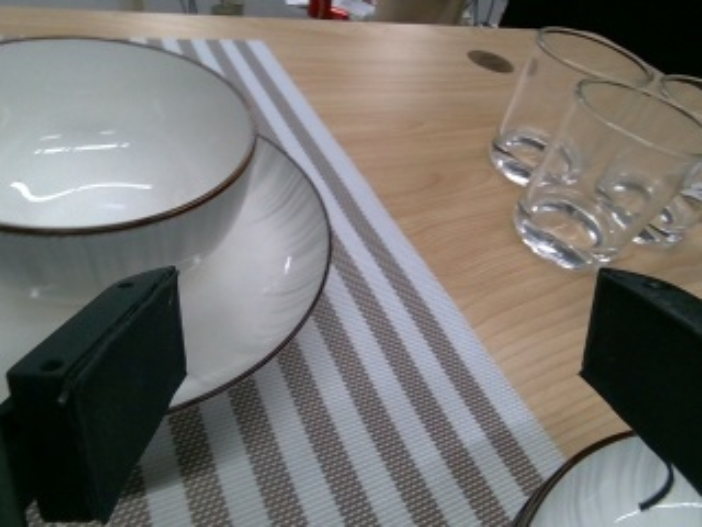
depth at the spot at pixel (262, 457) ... 16.6 centimetres
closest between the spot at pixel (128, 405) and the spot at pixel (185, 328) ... the spot at pixel (128, 405)
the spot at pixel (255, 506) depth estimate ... 15.5 centimetres
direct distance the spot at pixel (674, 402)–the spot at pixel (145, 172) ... 19.6 centimetres
